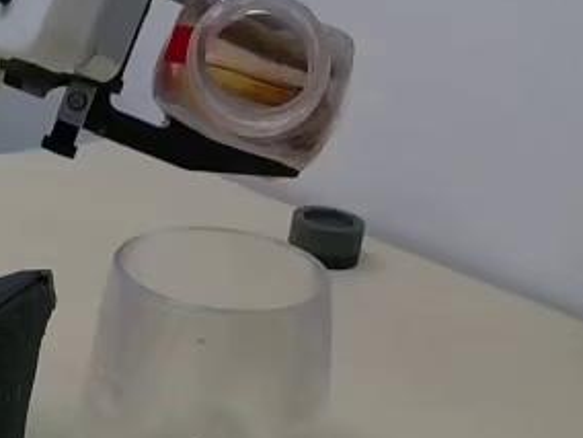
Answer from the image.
Operator: Now determine: the point at (237, 81) or the point at (40, 303), which is farther from the camera?
Robot: The point at (237, 81) sits farther back.
Operator: What's the distance to the point at (263, 79) from the camera position?
Robot: Close to 24.5 centimetres.
Operator: Looking at this photo, would you say the point at (7, 290) is nearer to the camera than the point at (31, 40)? Answer yes or no.
Robot: yes
Operator: What's the camera depth reading for the point at (161, 89)?
Robot: It's about 25.0 centimetres away.
Operator: Is the point at (298, 60) more distant from the camera than 20 centimetres? Answer yes or no.
Robot: yes
Operator: Estimate how far the point at (31, 40) lies from the point at (40, 303) in the physical scene.
Robot: Roughly 13.2 centimetres.
